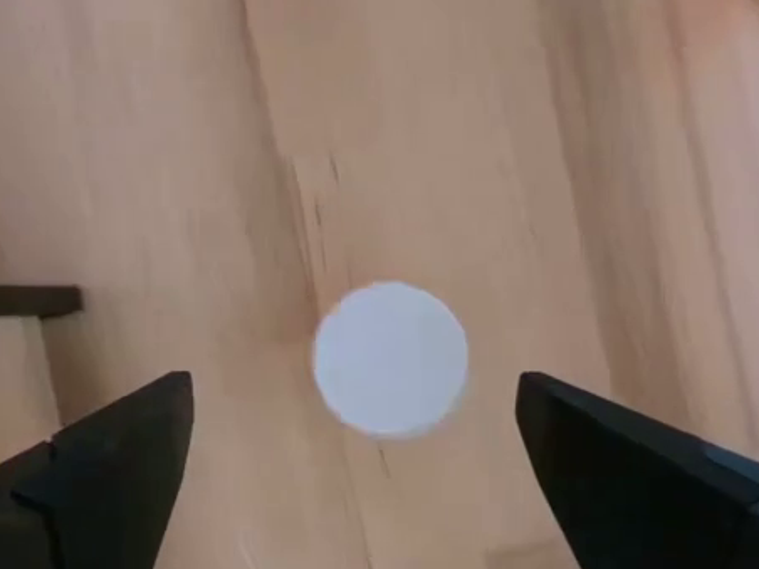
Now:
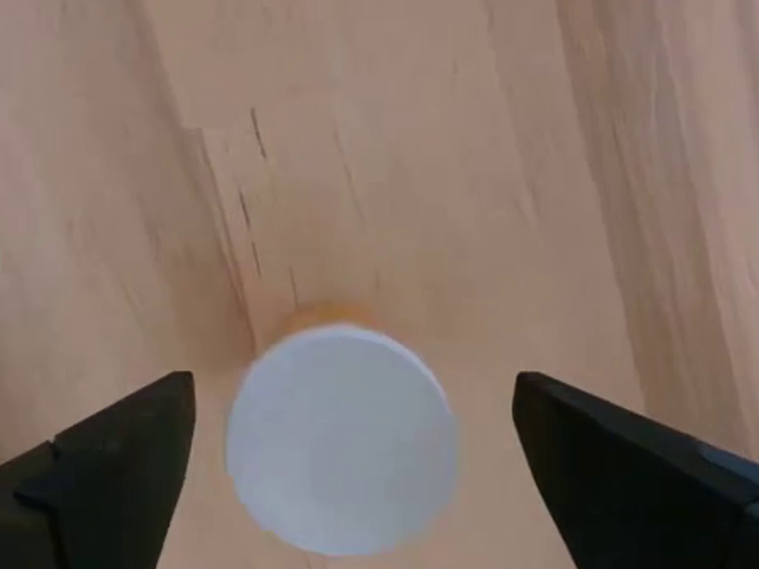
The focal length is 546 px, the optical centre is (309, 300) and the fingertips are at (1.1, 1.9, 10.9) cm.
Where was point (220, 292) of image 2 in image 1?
[296, 282]
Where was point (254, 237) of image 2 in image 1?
[324, 239]
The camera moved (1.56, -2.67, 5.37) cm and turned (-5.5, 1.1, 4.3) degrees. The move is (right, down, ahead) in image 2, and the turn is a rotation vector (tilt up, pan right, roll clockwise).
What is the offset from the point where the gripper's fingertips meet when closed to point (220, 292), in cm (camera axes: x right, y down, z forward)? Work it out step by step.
In image 1: (296, 282)
Lens distortion: small
With the camera's turn undone = (296, 282) rotated by (5.5, -1.1, -4.3) degrees = (282, 231)
Disparity in x = 282 - 220 = 62 px
Pixels from centre = 282 - 309 = -27 px
Depth = (focal length * move right - pixels from centre * move ahead) / disparity = (546 * 1.56 - (-27) * 5.37) / 62 = (851.76 - (-144.99)) / 62 = 996.75 / 62 = 16.1 cm
Right of the camera = (x - centre x) * depth / focal length = (220 - 309) * 16.1 / 546 = -2.6 cm
Down from the camera = (y - centre y) * depth / focal length = (292 - 300) * 16.1 / 546 = -0.2 cm
Offset = (right, down, depth) - fingertips = (-2.6, -0.2, 16.1) - (1.1, 1.9, 10.9) = (-3.7, -2.1, 5.2) cm
Between the fingers? no
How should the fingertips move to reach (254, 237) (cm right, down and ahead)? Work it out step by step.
In image 1: (324, 239)
Lens distortion: small
With the camera's turn undone = (324, 239) rotated by (5.5, -1.1, -4.3) degrees = (307, 185)
Disparity in x = 307 - 254 = 53 px
Pixels from centre = 307 - 309 = -2 px
Depth = (focal length * move right - pixels from centre * move ahead) / disparity = (546 * 1.56 - (-2) * 5.37) / 53 = (851.76 - (-10.74)) / 53 = 862.5 / 53 = 16.3 cm
Right of the camera = (x - centre x) * depth / focal length = (254 - 309) * 16.3 / 546 = -1.6 cm
Down from the camera = (y - centre y) * depth / focal length = (237 - 300) * 16.3 / 546 = -1.9 cm
Offset = (right, down, depth) - fingertips = (-1.6, -1.9, 16.3) - (1.1, 1.9, 10.9) = (-2.7, -3.8, 5.4) cm
Between the fingers? no
